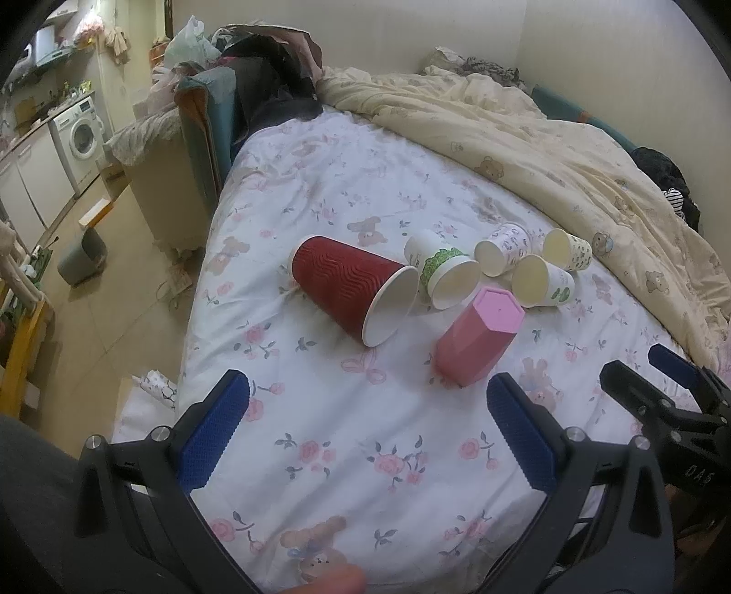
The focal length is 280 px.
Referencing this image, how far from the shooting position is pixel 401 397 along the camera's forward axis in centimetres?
25.5

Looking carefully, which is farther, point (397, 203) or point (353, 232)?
point (397, 203)

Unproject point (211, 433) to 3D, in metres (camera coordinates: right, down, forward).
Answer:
(-0.050, 0.045, 0.073)

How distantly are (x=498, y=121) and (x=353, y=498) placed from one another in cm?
97.2

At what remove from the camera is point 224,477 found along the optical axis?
0.165 meters

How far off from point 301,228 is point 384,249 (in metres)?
0.118

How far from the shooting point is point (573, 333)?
1.047ft

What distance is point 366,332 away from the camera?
255 mm

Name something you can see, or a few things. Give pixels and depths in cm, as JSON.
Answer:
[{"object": "green-banded paper cup", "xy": [441, 274], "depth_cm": 28.6}, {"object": "flowered sheet", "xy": [347, 457], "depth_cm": 20.7}, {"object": "red ribbed cup", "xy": [352, 293], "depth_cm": 24.7}, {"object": "pink faceted cup", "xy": [475, 341], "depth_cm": 22.5}]

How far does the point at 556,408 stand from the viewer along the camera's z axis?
9.59 inches

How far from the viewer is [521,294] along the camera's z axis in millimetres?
342

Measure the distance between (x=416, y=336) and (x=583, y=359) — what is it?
24.1cm

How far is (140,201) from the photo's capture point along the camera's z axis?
0.654 m

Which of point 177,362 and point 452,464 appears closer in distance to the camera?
point 452,464

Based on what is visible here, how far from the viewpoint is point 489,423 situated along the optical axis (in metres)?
0.240

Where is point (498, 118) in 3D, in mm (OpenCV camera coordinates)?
(426, -567, 710)

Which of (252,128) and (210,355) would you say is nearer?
(210,355)

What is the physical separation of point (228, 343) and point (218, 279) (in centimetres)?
8.8
